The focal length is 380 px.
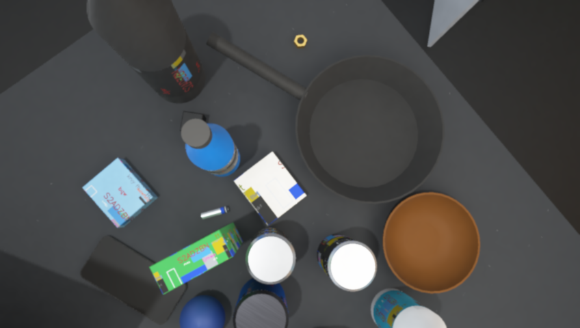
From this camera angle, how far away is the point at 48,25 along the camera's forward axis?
1558 mm

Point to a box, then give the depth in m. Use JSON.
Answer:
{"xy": [120, 193], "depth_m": 0.587}

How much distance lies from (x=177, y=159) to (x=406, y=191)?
37.2cm

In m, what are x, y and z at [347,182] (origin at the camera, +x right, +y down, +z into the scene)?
(0.096, 0.031, 0.633)

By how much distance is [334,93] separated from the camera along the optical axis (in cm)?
64.8

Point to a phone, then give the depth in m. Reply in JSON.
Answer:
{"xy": [130, 279], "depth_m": 0.593}

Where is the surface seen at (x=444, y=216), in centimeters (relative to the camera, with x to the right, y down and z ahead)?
(25.6, 8.8, 62.8)

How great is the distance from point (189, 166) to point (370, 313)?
1.247 feet

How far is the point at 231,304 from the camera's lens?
606 millimetres

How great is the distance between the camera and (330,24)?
2.180 ft

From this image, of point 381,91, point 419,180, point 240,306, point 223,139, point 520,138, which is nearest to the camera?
point 223,139

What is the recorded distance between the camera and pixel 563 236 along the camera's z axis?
0.649 meters

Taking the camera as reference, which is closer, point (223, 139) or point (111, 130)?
point (223, 139)

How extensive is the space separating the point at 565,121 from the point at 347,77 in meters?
1.484

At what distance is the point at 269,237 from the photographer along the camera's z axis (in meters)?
0.500

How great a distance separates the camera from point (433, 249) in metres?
0.630

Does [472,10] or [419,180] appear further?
[472,10]

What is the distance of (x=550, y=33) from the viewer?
1683mm

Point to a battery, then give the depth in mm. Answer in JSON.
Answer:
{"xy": [215, 212], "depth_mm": 609}

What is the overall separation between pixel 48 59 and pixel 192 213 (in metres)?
1.337

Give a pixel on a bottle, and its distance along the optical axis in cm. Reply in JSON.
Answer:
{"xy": [211, 147], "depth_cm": 43.6}
